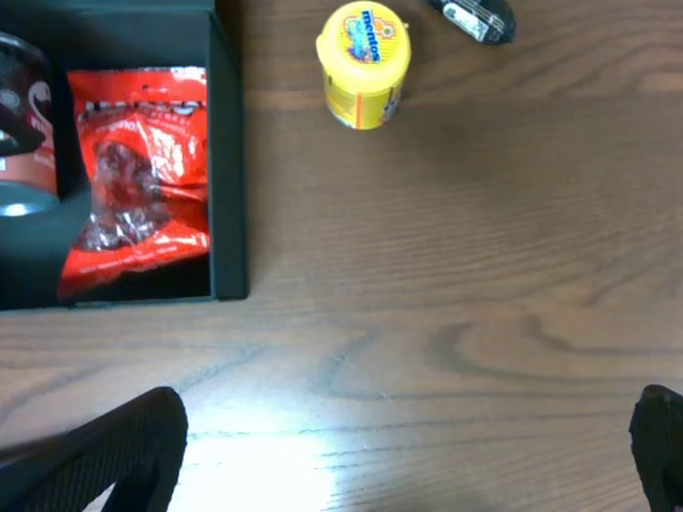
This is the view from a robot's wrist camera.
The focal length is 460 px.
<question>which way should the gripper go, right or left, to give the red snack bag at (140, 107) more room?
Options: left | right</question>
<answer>right</answer>
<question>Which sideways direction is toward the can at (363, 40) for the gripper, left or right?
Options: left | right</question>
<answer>left</answer>
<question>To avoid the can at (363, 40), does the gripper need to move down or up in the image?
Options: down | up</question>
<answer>down</answer>
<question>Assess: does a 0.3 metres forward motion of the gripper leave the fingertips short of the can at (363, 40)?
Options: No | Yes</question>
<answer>No</answer>
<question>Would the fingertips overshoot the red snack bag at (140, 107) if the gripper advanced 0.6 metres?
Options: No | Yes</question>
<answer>Yes</answer>
